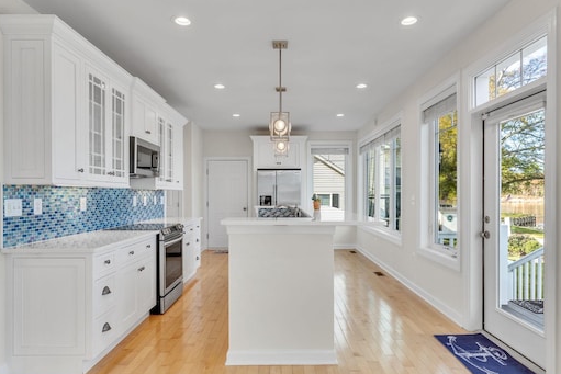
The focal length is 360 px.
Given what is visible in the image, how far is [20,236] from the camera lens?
8.81 ft

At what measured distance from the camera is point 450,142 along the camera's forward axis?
3.84 m

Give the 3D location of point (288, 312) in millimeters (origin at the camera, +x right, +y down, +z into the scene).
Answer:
(62, 960, 2722)

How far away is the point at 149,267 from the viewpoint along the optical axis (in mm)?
3644

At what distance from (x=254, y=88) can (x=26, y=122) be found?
9.28 feet

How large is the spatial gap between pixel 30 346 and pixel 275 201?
532 centimetres

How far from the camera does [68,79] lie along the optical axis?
2789mm

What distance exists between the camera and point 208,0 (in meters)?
2.69

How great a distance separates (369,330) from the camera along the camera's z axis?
10.8 feet

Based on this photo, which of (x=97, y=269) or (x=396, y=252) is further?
(x=396, y=252)

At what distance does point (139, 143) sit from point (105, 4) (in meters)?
1.55

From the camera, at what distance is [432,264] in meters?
4.02

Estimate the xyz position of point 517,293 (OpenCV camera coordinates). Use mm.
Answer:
(1950, 874, 2853)

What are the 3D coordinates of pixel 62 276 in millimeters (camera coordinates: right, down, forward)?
(-1523, 630, 2546)

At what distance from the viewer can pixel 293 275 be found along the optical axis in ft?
8.94

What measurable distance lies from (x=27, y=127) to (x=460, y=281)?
3.81 m

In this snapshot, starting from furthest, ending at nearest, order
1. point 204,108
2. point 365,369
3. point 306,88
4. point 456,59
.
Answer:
1. point 204,108
2. point 306,88
3. point 456,59
4. point 365,369

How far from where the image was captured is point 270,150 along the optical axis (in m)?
7.51

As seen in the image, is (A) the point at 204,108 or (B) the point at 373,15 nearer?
(B) the point at 373,15

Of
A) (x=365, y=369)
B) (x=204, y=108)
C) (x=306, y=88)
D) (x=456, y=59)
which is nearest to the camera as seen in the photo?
(x=365, y=369)

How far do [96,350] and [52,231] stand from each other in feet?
3.54

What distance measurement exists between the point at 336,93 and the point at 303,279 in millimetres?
3237
